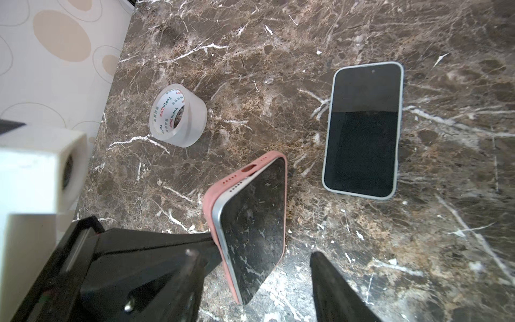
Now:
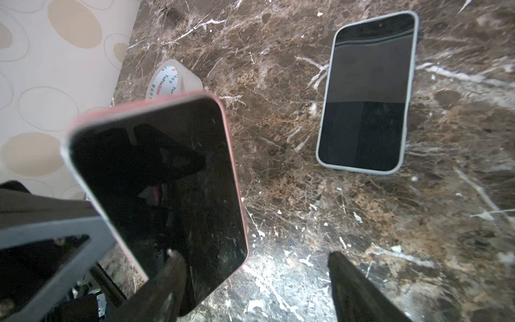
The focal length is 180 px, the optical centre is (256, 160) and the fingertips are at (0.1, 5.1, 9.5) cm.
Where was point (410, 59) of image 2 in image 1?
[399, 102]
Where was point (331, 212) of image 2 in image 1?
[337, 231]
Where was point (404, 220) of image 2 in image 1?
[398, 237]
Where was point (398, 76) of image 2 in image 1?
[389, 115]
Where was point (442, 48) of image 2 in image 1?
[422, 95]
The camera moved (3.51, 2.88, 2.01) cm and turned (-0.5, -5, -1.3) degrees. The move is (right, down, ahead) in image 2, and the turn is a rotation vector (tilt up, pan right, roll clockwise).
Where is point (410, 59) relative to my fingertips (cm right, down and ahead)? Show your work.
In image 1: (399, 102)
Lens distortion: small
Corrected for the turn = (399, 102) rotated by (0.5, 5, 1.3) degrees = (429, 99)
Disparity in y = 99 - 59 = 40 px
Pixels from centre = 99 - 160 = -61 px
Depth = (focal length * move down - pixels from centre * move ahead) / disparity = (180 * 2.88 - (-61) * 2.01) / 40 = (518.4 - (-122.61)) / 40 = 641.01 / 40 = 16.0 cm
Right of the camera: about 13.7 cm
Down from the camera: about -8.3 cm
From the fingertips = (right, down, depth) - fingertips = (13.7, -8.3, 16.0) - (0.1, 5.1, 9.5) = (13.6, -13.4, 6.5) cm
Between the fingers? no
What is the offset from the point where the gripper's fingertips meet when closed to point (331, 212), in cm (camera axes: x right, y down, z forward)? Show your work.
In image 1: (337, 231)
Lens distortion: small
Corrected for the turn = (337, 231) rotated by (0.5, 5, 1.3) degrees = (355, 234)
Disparity in x = 355 - 331 = 24 px
Pixels from centre = 355 - 256 = 99 px
Depth = (focal length * move right - pixels from centre * move ahead) / disparity = (180 * 3.51 - 99 * 2.01) / 24 = (631.8 - 198.99) / 24 = 432.81 / 24 = 18.0 cm
Right of the camera: about 7.5 cm
Down from the camera: about 4.9 cm
From the fingertips = (right, down, depth) - fingertips = (7.5, 4.9, 18.0) - (0.1, 5.1, 9.5) = (7.4, -0.2, 8.5) cm
Between the fingers? no
